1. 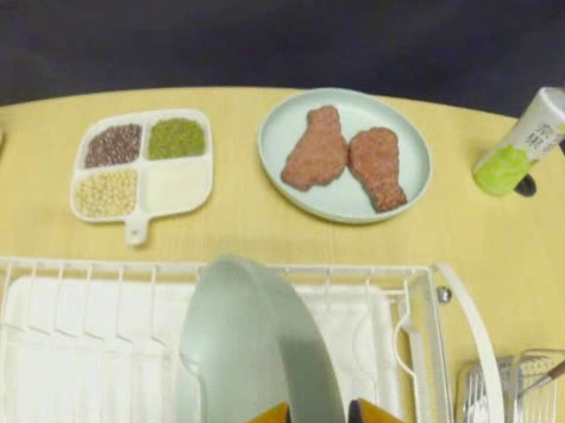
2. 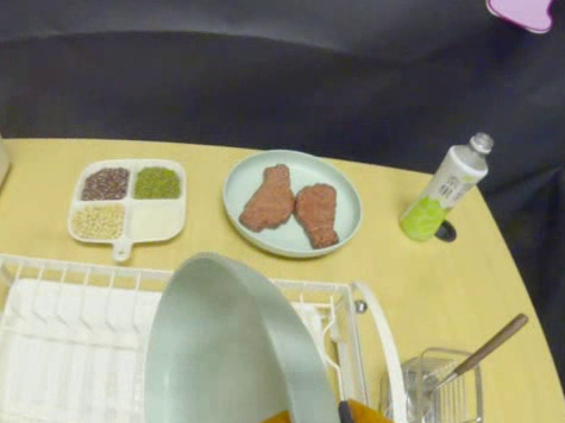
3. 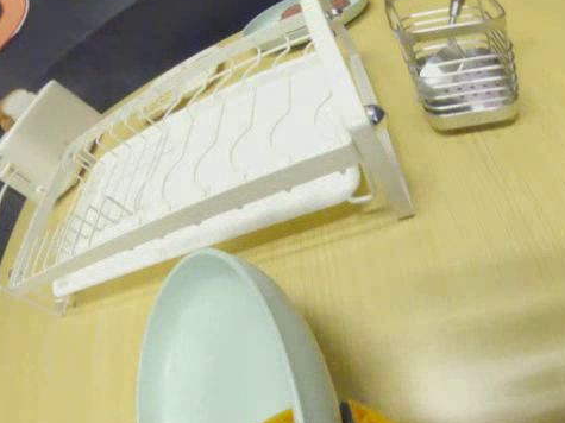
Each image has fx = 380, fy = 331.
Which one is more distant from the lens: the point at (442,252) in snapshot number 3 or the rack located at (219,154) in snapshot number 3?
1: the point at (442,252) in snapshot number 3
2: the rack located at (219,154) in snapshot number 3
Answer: 2
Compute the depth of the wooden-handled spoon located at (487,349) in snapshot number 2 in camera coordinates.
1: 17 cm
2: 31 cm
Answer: 2
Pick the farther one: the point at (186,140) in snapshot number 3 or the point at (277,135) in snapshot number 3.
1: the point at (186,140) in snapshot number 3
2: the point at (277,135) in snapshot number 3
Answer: 1
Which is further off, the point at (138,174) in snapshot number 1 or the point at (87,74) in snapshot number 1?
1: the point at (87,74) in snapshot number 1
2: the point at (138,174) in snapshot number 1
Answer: 1
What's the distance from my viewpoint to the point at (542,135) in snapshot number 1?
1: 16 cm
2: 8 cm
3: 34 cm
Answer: 3
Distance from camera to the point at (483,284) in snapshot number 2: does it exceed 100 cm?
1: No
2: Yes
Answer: 1
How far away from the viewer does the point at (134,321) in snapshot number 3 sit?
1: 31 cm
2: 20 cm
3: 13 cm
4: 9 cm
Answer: 1
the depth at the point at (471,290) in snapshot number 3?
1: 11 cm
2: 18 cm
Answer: 2
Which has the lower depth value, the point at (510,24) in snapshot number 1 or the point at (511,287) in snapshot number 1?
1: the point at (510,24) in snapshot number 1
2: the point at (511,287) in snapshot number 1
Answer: 2
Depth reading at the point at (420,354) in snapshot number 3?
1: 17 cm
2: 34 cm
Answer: 1
